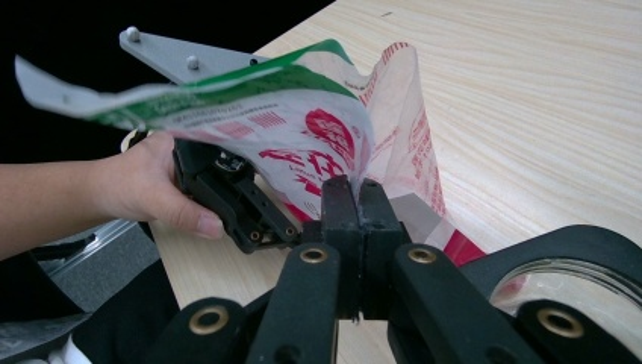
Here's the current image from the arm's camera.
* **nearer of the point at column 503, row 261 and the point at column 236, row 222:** The point at column 503, row 261.
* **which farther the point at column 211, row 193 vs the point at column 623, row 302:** The point at column 211, row 193.
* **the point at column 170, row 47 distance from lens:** 6.0 inches.
